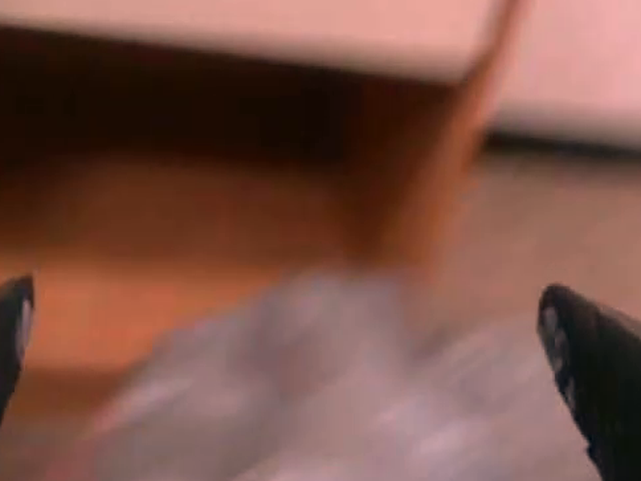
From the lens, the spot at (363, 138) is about 59.7 cm away.
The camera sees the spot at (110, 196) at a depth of 54.6 cm.
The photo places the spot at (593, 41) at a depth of 79.6 cm.
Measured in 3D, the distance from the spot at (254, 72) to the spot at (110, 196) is 20.3 cm.
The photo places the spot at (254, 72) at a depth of 68.0 cm.
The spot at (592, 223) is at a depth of 77.9 cm.
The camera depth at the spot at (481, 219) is 75.0 cm.
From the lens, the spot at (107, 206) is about 53.9 cm away.
